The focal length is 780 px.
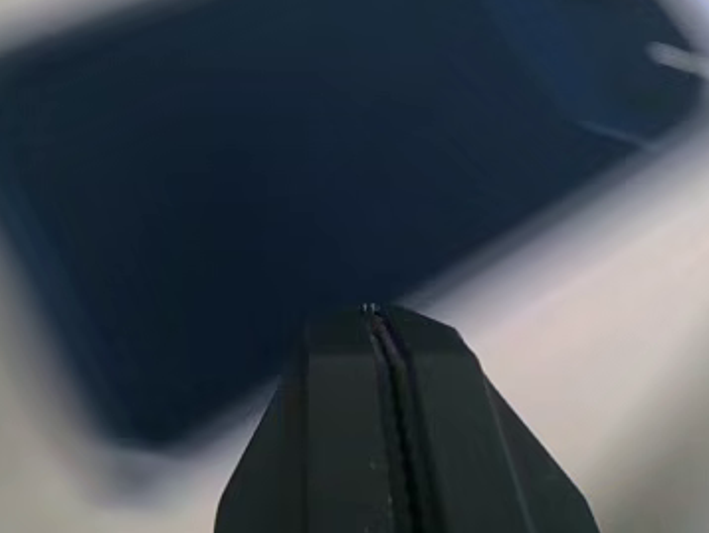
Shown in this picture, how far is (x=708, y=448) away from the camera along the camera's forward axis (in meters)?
0.164

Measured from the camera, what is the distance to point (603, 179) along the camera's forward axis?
0.589 feet

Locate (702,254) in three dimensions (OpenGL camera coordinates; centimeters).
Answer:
(7.8, 0.3, -18.1)

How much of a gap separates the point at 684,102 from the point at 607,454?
88 mm

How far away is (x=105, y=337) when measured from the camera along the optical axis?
136mm

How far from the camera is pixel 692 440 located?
0.165 meters

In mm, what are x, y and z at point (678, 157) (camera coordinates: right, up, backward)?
(75, 25, -187)

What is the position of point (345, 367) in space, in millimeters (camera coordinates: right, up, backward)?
(-1, -10, -75)

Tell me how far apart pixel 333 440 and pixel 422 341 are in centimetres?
1.7

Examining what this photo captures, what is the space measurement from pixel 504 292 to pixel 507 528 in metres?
0.106

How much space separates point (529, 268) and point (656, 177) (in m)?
0.041

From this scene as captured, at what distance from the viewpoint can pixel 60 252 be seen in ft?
0.460

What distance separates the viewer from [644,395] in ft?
0.546

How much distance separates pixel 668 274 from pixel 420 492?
132mm

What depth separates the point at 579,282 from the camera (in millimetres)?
171

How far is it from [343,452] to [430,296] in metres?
0.095

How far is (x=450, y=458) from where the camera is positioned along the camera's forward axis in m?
0.065

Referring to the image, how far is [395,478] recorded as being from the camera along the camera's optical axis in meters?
0.064
